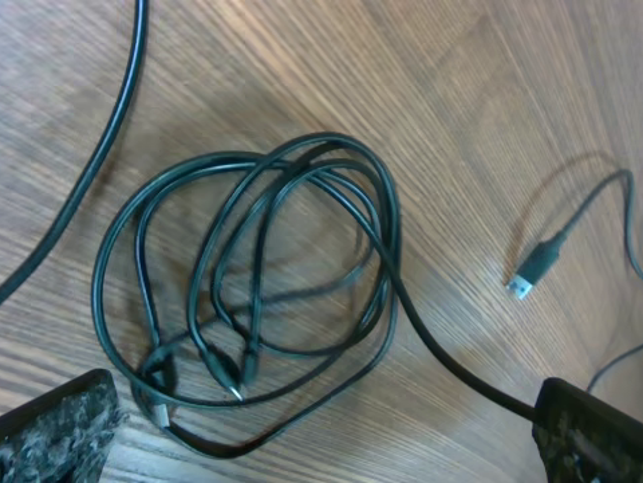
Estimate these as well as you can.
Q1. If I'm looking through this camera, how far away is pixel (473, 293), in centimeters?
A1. roughly 26.7 cm

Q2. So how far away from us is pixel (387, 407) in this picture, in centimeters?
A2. roughly 25.8 cm

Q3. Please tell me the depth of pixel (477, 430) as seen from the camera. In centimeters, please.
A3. roughly 33.0 cm

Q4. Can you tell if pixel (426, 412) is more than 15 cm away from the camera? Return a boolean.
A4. true

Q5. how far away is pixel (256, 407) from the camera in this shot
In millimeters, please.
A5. roughly 204 mm

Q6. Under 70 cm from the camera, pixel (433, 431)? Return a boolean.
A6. true

